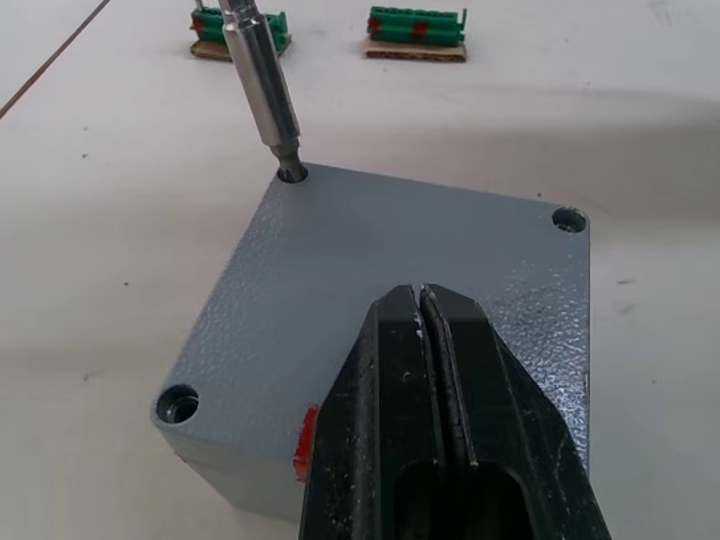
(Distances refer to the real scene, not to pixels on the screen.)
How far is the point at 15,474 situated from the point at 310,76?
0.644ft

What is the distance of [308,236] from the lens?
11.8 centimetres

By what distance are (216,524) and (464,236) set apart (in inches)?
3.70

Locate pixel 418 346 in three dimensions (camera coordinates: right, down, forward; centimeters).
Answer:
(0.8, 1.1, 7.7)

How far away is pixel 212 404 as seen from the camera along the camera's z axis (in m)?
0.094

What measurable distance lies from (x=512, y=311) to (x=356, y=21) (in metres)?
0.230

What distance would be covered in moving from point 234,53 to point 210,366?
0.063 m

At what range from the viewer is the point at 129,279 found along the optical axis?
0.588ft

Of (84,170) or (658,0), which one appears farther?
(658,0)

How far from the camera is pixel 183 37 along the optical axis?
272 millimetres

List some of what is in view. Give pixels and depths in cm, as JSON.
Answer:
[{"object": "lid", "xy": [393, 248], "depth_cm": 11.4}]

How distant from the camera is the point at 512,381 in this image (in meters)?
0.069

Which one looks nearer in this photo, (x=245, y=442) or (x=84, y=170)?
(x=245, y=442)

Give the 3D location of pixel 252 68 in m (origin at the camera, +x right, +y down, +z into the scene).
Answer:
(-0.022, -0.042, 0.108)

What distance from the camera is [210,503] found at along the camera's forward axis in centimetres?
13.5

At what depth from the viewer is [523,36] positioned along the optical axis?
0.892 ft

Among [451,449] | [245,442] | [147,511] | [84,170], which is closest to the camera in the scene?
[451,449]

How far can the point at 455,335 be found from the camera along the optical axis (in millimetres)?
79
